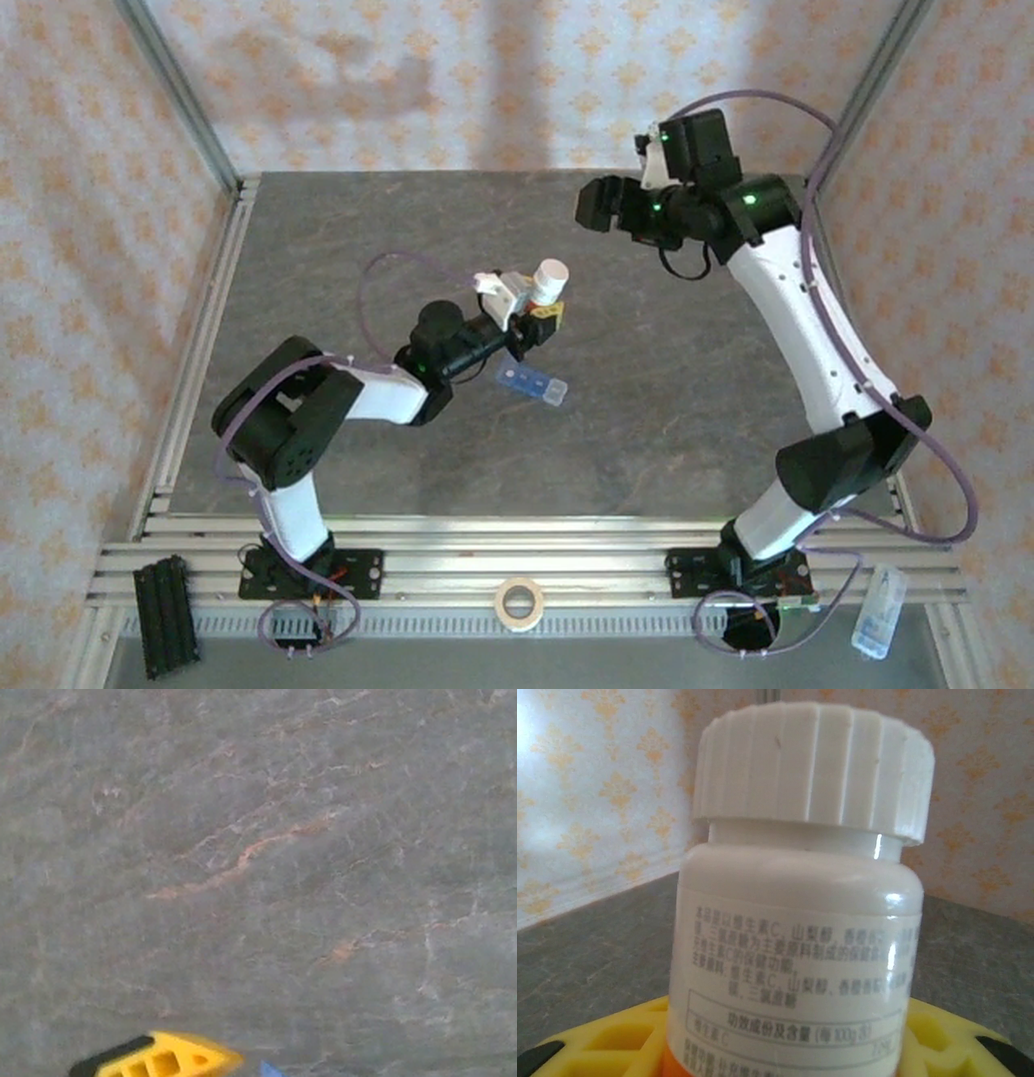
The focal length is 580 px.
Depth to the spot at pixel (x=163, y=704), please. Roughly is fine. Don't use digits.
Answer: five hundred fifty-four millimetres
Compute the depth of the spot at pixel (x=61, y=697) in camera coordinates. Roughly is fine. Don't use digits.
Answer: six hundred twenty-seven millimetres
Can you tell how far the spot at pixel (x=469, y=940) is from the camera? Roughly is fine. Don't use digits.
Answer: three hundred eighty millimetres
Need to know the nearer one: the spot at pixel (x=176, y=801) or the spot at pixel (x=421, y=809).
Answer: the spot at pixel (x=421, y=809)
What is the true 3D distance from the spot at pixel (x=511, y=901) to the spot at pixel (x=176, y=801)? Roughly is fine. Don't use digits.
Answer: two hundred eighty-nine millimetres
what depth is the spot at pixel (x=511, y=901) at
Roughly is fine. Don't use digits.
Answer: three hundred seventy-four millimetres
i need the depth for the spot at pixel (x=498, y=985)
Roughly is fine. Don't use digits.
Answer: three hundred sixty-seven millimetres
